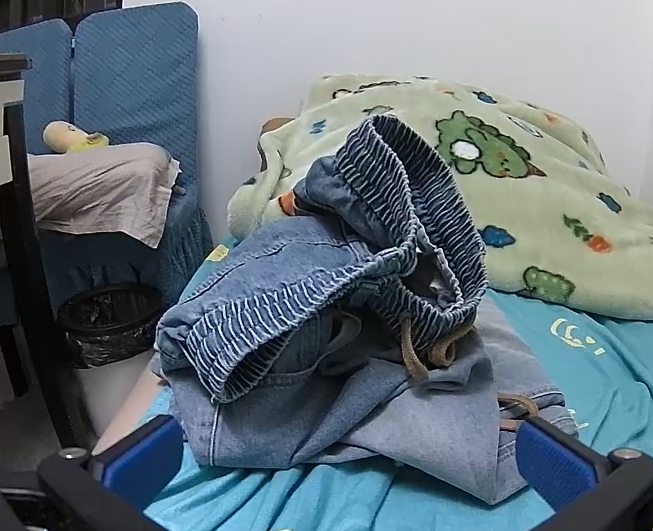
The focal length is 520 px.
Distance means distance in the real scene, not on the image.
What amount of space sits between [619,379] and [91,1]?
5.056ft

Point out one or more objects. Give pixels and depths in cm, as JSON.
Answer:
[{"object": "jeans", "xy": [339, 325], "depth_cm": 38.4}, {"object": "turquoise sheet", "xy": [650, 415], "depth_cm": 42.0}, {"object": "blue chair", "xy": [125, 77], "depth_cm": 116.5}, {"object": "green fleece blanket", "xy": [546, 201], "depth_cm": 72.5}]

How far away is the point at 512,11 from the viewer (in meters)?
1.15

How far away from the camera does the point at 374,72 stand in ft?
4.02

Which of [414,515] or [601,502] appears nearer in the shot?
[601,502]

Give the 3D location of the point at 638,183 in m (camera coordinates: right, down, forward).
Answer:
(0.884, -0.249, 1.267)

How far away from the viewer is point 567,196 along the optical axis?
739 millimetres

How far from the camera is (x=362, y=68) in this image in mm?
1224

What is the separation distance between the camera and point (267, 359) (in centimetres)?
33.7

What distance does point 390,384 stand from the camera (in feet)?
1.13

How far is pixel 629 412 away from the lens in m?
0.41

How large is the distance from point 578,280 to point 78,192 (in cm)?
84.3

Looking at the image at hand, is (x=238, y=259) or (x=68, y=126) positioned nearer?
(x=238, y=259)

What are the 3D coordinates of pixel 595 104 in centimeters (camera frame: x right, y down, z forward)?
(71.6, -44.7, 121.2)

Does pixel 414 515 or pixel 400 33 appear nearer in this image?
pixel 414 515

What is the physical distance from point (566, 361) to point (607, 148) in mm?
1002

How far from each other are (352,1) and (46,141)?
0.82 m

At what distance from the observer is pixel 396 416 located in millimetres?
335
